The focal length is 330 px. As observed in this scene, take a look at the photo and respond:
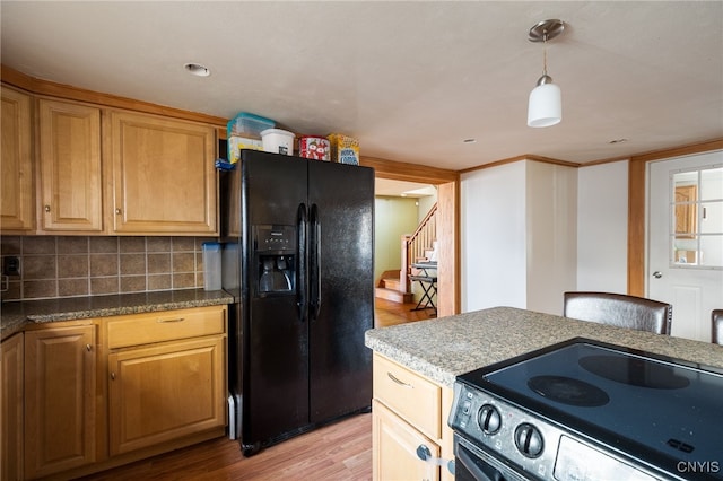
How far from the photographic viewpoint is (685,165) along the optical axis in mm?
3092

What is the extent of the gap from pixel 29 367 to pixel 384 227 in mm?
6771

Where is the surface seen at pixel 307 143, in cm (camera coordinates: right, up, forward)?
(-37, 67, 232)

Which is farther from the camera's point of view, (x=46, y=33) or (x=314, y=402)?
(x=314, y=402)

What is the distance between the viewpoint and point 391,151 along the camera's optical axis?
3158 millimetres

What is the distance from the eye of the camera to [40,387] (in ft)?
5.31

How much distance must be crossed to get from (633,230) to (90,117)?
459 cm

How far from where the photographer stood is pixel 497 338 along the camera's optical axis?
3.94 ft

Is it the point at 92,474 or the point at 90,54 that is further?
the point at 92,474

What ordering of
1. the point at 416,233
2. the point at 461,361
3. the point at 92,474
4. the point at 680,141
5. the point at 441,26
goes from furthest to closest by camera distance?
the point at 416,233
the point at 680,141
the point at 92,474
the point at 441,26
the point at 461,361

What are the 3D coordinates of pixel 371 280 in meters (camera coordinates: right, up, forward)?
(0.07, -0.28, 2.37)

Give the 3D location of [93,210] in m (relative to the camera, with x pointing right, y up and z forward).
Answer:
(-1.54, 0.17, 1.91)

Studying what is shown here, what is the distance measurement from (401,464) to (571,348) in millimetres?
674

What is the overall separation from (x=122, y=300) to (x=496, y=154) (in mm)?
3286

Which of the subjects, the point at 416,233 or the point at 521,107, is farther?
the point at 416,233

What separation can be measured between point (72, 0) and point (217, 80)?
24.9 inches

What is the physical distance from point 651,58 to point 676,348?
132 cm

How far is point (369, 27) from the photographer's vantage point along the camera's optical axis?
1319 millimetres

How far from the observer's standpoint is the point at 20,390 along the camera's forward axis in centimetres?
155

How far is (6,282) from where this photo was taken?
74.2 inches

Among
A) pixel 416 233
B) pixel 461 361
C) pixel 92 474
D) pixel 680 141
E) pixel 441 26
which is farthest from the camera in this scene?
pixel 416 233

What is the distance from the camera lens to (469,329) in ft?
4.33

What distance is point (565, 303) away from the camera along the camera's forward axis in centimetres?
177
